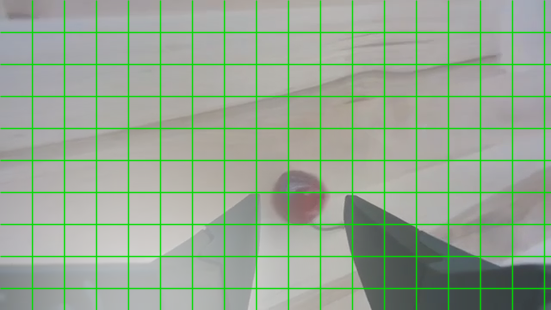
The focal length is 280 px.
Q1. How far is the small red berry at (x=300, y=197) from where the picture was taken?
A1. 11.0 cm

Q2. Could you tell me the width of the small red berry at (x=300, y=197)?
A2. 2.2 cm

